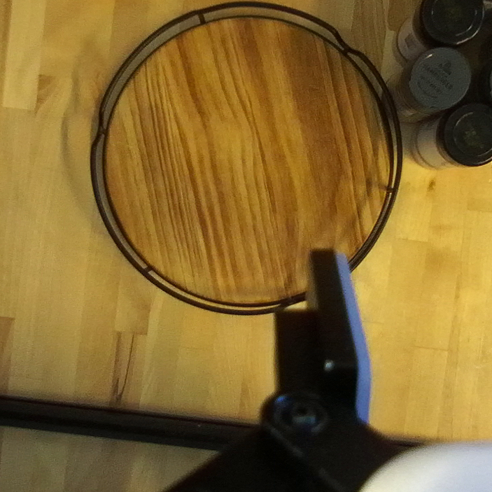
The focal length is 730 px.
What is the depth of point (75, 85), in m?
0.61
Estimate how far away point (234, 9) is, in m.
0.60
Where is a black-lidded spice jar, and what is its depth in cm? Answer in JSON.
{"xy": [462, 135], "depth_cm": 49.9}
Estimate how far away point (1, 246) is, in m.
0.62
